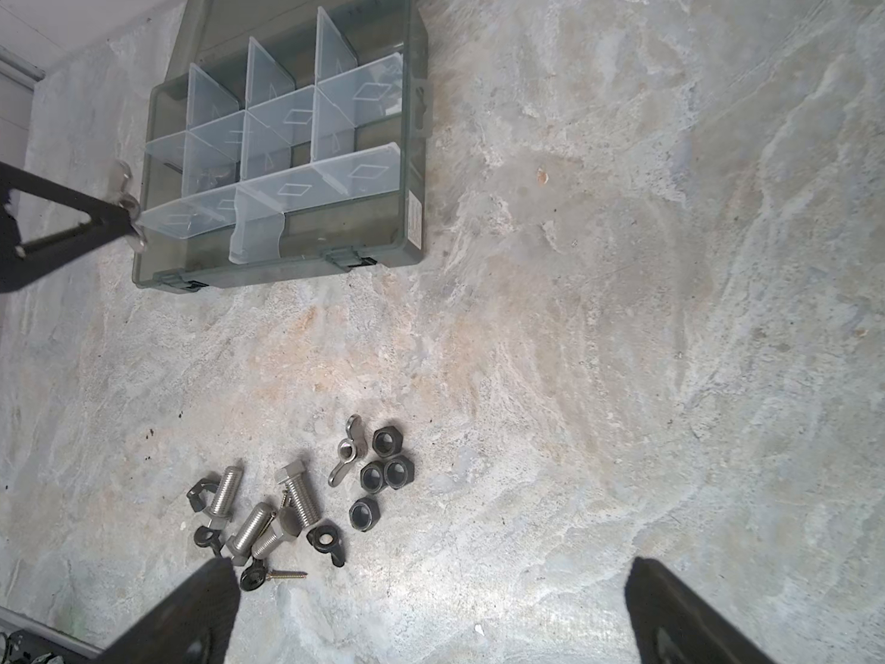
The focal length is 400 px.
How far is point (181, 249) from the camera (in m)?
0.438
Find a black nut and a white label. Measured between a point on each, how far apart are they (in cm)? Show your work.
Black nut: pixel (363, 512), depth ≈ 32.0 cm
White label: pixel (411, 202), depth ≈ 29.3 cm
Gap across the image ≈ 22.6 cm
Depth gap = 32.0 - 29.3 = 2.7 cm
Straight-line distance = √(gap across the image² + depth gap²) = √(22.6² + 2.7²) = 22.8 cm
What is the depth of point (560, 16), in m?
0.300
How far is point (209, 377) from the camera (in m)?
0.408
